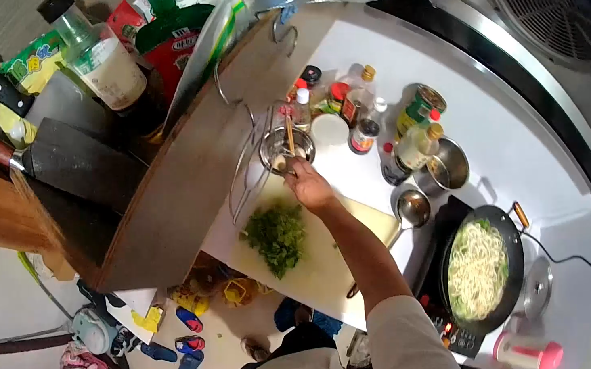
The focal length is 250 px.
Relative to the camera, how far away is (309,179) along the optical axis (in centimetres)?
56.8

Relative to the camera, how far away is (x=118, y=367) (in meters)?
0.97

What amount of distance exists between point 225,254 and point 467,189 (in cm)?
79.1

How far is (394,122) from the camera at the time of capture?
74.0 cm

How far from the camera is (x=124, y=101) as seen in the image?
22.3cm

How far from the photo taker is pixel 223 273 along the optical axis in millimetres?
1180

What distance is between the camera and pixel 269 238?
0.61 meters

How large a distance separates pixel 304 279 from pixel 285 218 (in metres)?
0.17

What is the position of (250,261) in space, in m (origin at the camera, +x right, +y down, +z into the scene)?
(-0.116, 0.202, 0.623)

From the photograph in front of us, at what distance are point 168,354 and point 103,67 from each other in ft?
5.45

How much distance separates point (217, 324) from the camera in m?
1.21

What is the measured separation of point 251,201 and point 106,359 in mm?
1588

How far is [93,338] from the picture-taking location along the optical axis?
0.95 m

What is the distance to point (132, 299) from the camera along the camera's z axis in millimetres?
907

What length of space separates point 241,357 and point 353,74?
1451 mm

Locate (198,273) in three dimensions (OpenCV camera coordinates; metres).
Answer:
(-0.447, 0.415, 1.038)

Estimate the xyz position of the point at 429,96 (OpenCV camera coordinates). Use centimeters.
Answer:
(35.9, -23.5, 55.8)
